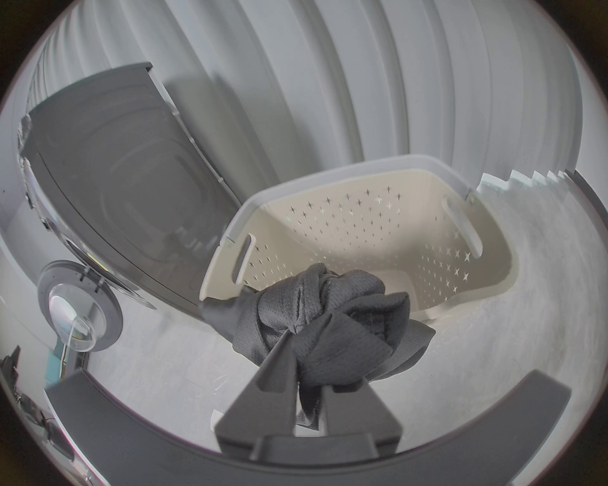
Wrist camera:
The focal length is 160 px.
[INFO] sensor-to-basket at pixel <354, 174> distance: 0.28 metres.
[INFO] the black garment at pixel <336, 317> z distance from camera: 0.07 metres.
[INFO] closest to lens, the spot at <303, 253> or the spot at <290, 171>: The spot at <303, 253>.
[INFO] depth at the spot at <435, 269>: 0.27 metres.
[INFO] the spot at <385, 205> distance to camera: 0.31 metres.
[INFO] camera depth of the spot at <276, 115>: 0.46 metres.
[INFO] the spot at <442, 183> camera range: 0.20 metres.
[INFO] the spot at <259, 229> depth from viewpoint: 0.35 metres.
